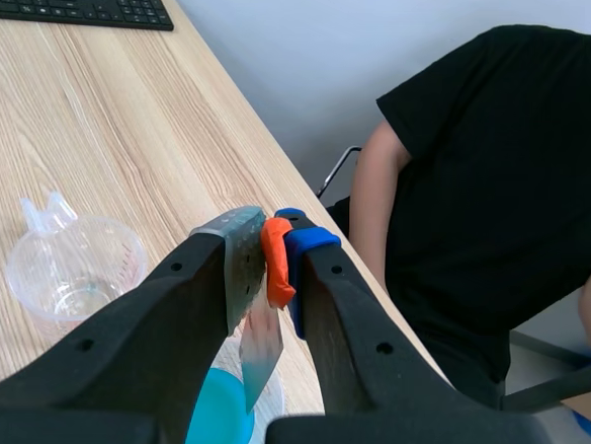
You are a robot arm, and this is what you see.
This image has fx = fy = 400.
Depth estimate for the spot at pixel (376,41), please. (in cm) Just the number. 77.9
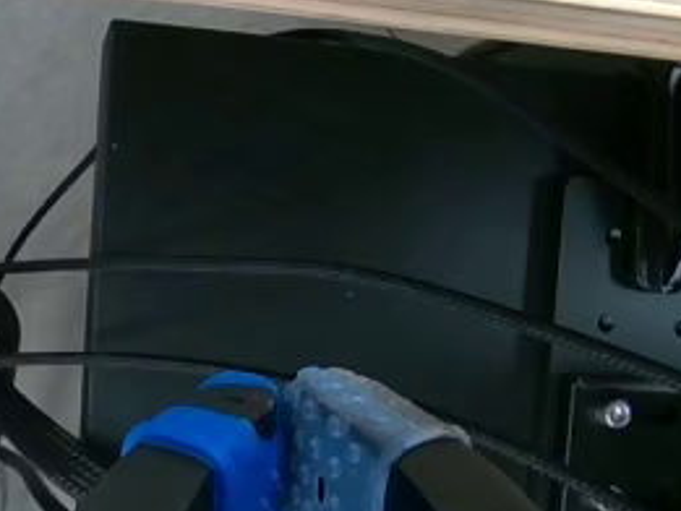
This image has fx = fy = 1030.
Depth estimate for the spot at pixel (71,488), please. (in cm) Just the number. 33.0
